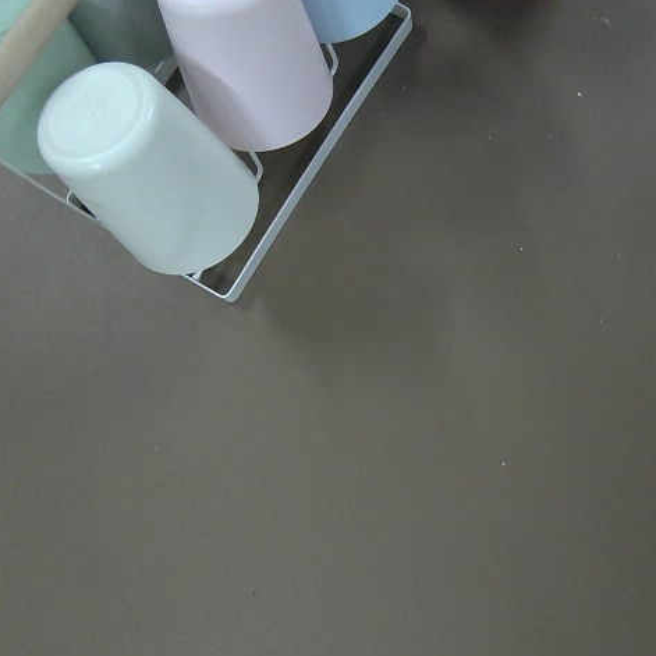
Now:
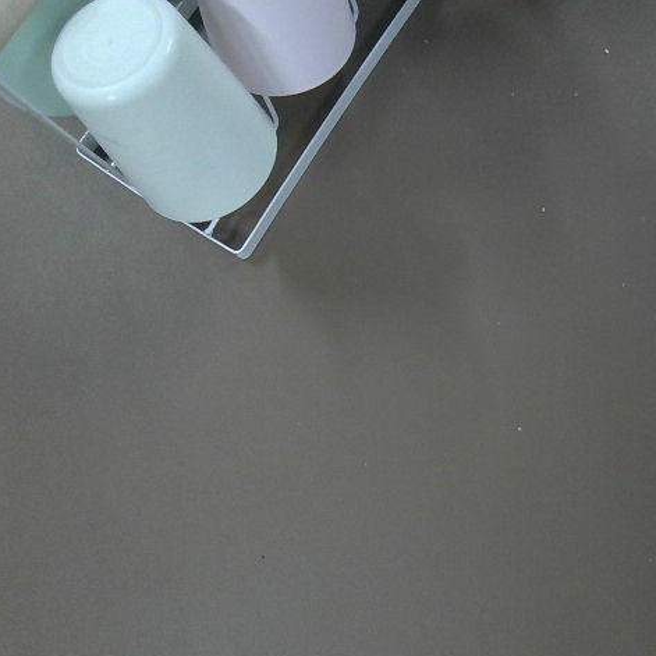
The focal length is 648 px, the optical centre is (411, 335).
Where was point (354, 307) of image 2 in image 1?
[339, 347]
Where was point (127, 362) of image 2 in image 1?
[118, 406]
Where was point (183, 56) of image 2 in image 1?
[163, 125]
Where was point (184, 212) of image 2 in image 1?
[170, 266]
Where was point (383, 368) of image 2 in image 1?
[369, 407]
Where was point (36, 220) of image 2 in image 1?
[28, 268]
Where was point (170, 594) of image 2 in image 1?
[163, 634]
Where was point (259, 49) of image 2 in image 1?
[239, 110]
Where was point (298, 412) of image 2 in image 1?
[286, 453]
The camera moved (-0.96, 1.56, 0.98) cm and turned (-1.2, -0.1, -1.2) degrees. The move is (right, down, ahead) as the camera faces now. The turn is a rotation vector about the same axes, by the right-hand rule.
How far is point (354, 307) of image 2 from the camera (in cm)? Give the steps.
Match in image 1: (339, 347)
Lens distortion: small
With the camera's turn undone = (339, 347) rotated by (1.2, 0.1, 1.2) degrees = (340, 332)
Parallax in y = 332 - 307 = 25 px
Pixels from centre = 332 - 335 = -3 px
Depth = (focal length · move down - pixels from centre · move ahead) / parallax = (648 · 1.56 - (-3) · 0.98) / 25 = (1010.88 - (-2.94)) / 25 = 1013.82 / 25 = 40.6 cm
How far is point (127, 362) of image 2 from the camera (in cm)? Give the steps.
Match in image 1: (118, 406)
Lens distortion: small
With the camera's turn undone = (118, 406) rotated by (1.2, 0.1, 1.2) degrees = (119, 386)
Parallax in y = 386 - 362 = 24 px
Pixels from centre = 386 - 335 = 51 px
Depth = (focal length · move down - pixels from centre · move ahead) / parallax = (648 · 1.56 - 51 · 0.98) / 24 = (1010.88 - 49.98) / 24 = 960.9 / 24 = 40.0 cm
